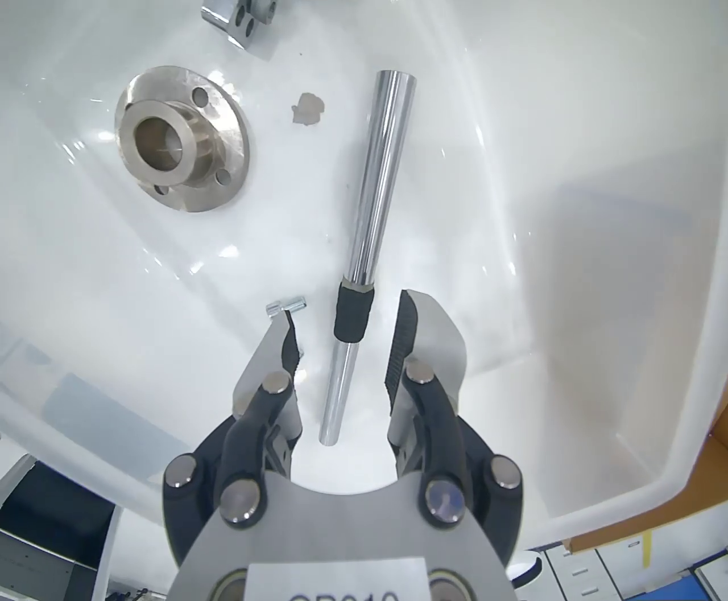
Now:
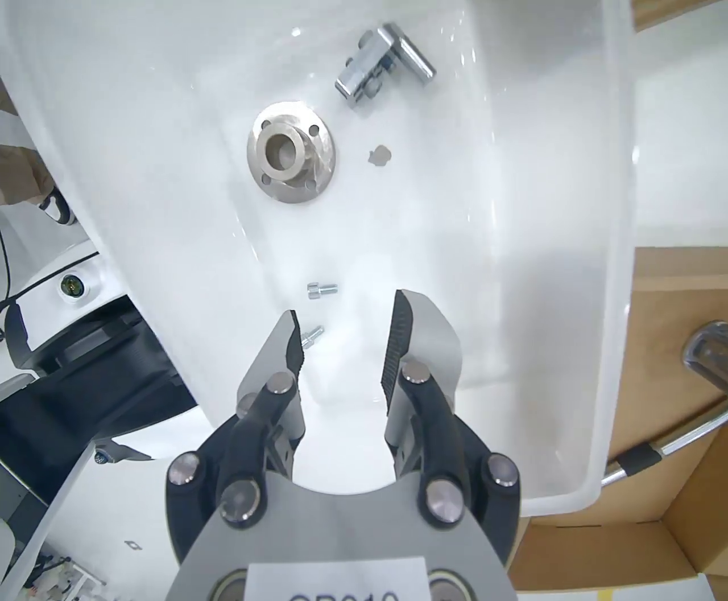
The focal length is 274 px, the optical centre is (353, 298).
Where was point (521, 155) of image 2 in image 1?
[505, 61]
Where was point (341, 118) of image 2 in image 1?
[235, 68]
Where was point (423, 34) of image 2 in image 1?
out of view
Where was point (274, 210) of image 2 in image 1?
[189, 223]
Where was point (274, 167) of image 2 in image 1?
[159, 167]
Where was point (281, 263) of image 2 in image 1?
[225, 288]
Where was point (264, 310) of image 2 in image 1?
[225, 347]
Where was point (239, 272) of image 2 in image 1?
[178, 312]
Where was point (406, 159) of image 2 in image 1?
[347, 105]
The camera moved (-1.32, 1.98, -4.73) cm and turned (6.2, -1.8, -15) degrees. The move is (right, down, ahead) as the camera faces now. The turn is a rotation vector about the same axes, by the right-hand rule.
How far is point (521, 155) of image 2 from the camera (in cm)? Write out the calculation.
In image 1: (505, 61)
Lens distortion: too large to triangulate
Depth ~ 16.2 cm
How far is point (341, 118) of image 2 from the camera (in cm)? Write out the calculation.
In image 1: (235, 68)
Lens distortion: too large to triangulate
Depth ~ 16.9 cm
